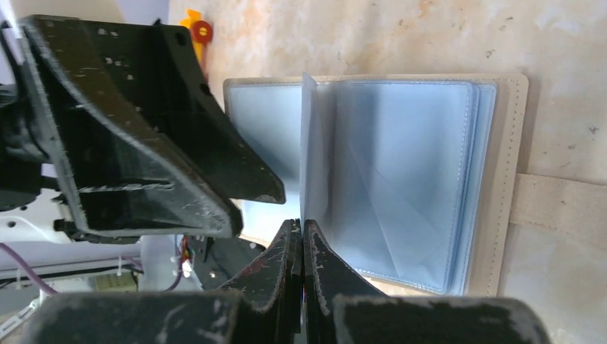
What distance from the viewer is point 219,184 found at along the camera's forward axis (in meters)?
0.20

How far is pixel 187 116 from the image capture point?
0.19m

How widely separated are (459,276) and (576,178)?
0.203 ft

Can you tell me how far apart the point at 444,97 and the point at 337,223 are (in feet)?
0.27

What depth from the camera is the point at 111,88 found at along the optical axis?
0.510 feet

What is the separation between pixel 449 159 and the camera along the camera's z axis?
147mm

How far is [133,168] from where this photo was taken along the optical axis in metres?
0.16

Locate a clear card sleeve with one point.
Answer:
[311, 145]

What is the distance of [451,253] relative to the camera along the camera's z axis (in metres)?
0.15

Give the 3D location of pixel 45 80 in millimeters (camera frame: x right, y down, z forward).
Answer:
(-112, -39, 149)

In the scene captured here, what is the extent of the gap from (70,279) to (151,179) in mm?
741

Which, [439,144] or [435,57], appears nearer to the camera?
[439,144]

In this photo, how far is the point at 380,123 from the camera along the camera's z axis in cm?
16.0

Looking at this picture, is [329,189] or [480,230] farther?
[329,189]

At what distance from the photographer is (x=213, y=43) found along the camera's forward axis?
0.44 meters

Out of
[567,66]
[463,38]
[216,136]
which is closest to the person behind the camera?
[567,66]

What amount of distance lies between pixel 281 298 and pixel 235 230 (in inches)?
3.24

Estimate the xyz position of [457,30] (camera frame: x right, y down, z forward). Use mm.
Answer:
(77, -70, 167)
